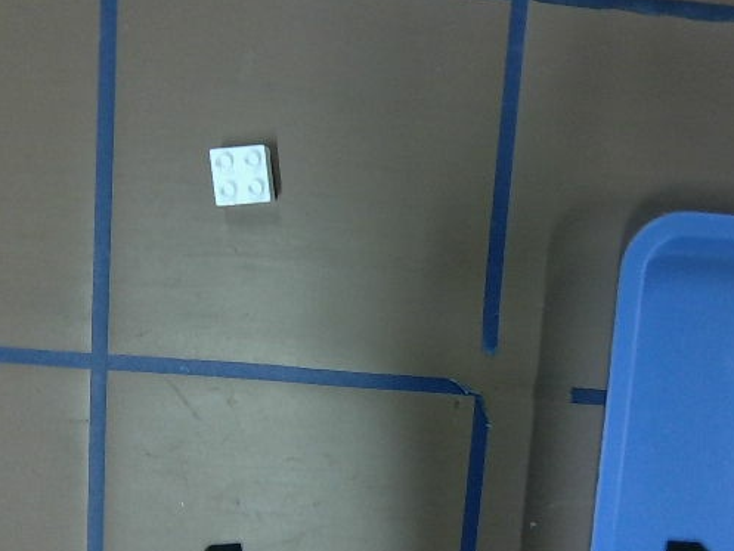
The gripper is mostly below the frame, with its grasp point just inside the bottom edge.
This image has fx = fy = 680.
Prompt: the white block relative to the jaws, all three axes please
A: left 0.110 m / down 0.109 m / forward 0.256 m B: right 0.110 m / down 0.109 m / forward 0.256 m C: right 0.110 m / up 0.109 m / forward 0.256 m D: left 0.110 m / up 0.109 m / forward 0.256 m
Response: D

